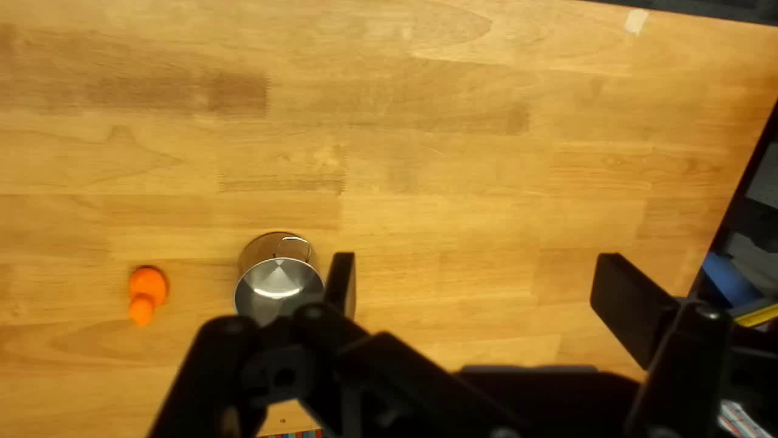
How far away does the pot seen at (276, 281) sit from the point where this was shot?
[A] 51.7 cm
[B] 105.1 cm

A

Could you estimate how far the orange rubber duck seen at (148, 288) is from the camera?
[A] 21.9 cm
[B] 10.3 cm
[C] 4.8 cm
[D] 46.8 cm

D

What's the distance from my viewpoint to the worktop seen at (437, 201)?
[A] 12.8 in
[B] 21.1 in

B

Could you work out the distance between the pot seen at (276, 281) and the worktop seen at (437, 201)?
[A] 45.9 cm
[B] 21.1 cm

B

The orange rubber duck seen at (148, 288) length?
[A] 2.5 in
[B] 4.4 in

A

